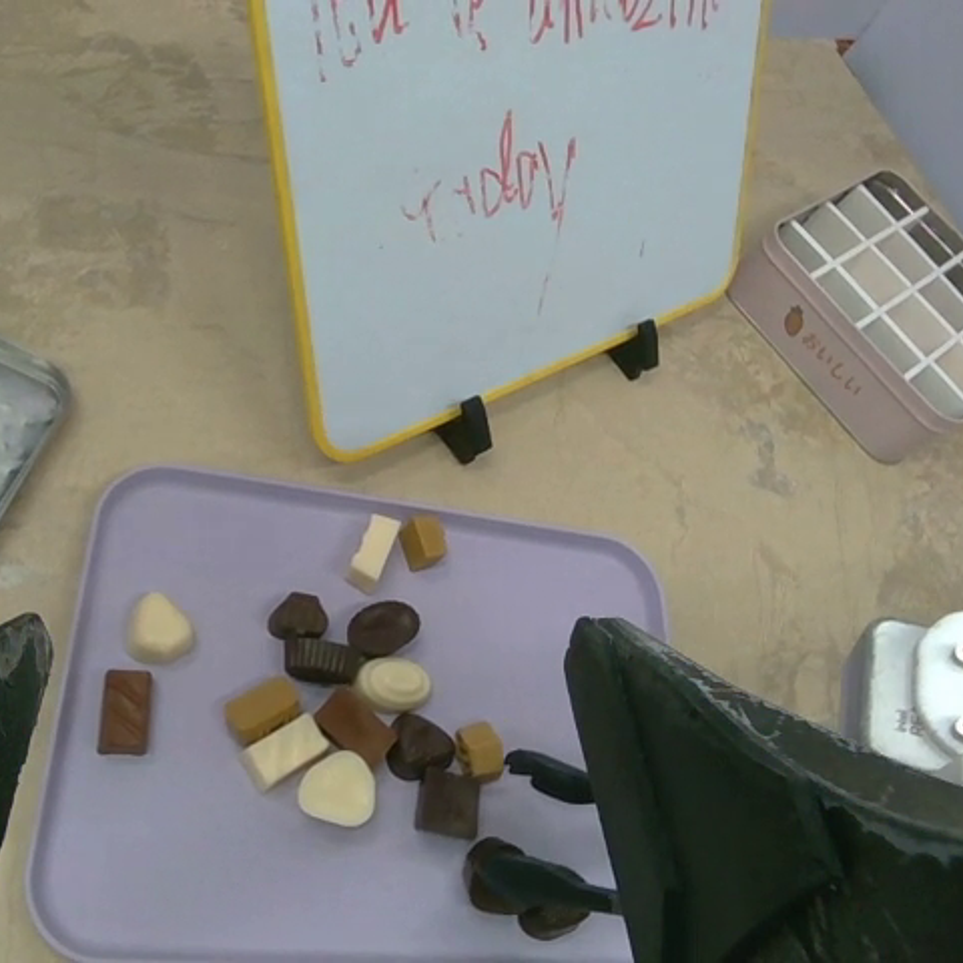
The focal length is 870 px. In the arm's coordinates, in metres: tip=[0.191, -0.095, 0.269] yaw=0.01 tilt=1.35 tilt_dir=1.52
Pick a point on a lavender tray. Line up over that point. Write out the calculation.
Lavender tray: at (185, 871)
Where the gripper would land: (191, 835)
Offset right in the picture: about -0.001 m
Offset up in the picture: about -0.015 m
Picture right, in the arm's axes = (cos(yaw), sin(yaw)) = (cos(0.01), sin(0.01)) = (1.000, 0.010)
Picture up, in the arm's axes = (-sin(yaw), cos(yaw)) = (-0.010, 1.000)
Move = offset right * picture right + offset up * picture up = -0.001 * (1.000, 0.010) + (-0.015) * (-0.010, 1.000) = (-0.001, -0.015) m
Goal = tip + move = (0.191, -0.095) + (-0.001, -0.015) = (0.190, -0.110) m
Distance to move = sqrt((-0.001)^2 + (-0.015)^2) = 0.015 m
Lined up before the move (within 0.02 m)? 0.015 < 0.02, so yes
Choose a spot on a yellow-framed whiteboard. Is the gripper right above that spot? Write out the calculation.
Yellow-framed whiteboard: at (510, 135)
Where the gripper would land: (191, 835)
Offset right in the picture: about 0.113 m
Offset up in the picture: about 0.312 m
Picture right, in the arm's axes = (cos(yaw), sin(yaw)) = (cos(0.01), sin(0.01)) = (1.000, 0.010)
Picture up, in the arm's axes = (-sin(yaw), cos(yaw)) = (-0.010, 1.000)
Move = offset right * picture right + offset up * picture up = 0.113 * (1.000, 0.010) + 0.312 * (-0.010, 1.000) = (0.110, 0.313) m
Goal = tip + move = (0.191, -0.095) + (0.110, 0.313) = (0.301, 0.218) m
Distance to move = sqrt(0.110^2 + 0.313^2) = 0.332 m
Lined up (within 0.02 m)? 0.332 >= 0.02, so no
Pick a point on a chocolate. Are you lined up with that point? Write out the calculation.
Chocolate: at (386, 622)
Where the gripper would land: (191, 835)
Offset right in the picture: about 0.080 m
Offset up in the picture: about 0.095 m
Picture right, in the arm's axes = (cos(yaw), sin(yaw)) = (cos(0.01), sin(0.01)) = (1.000, 0.010)
Picture up, in the arm's axes = (-sin(yaw), cos(yaw)) = (-0.010, 1.000)
Move = offset right * picture right + offset up * picture up = 0.080 * (1.000, 0.010) + 0.095 * (-0.010, 1.000) = (0.079, 0.096) m
Goal = tip + move = (0.191, -0.095) + (0.079, 0.096) = (0.270, 0.001) m
Distance to move = sqrt(0.079^2 + 0.096^2) = 0.124 m
Lined up (within 0.02 m)? 0.124 >= 0.02, so no
